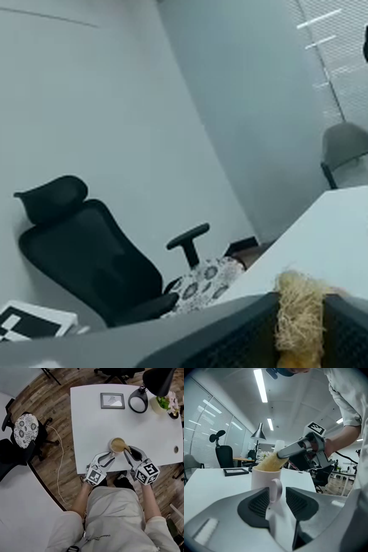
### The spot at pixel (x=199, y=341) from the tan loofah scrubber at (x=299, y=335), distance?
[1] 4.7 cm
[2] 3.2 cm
1

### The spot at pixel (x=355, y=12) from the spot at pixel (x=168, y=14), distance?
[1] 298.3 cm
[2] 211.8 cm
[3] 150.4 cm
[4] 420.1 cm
3

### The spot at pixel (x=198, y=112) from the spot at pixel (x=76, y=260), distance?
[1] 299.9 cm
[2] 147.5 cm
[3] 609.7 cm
2

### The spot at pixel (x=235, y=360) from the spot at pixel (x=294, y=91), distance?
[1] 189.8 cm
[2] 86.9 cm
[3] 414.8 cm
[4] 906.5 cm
1

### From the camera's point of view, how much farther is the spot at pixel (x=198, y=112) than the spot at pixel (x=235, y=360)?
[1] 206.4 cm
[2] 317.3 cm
1

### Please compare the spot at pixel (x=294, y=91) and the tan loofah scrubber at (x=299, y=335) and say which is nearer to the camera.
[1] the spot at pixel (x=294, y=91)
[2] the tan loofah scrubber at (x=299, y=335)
2

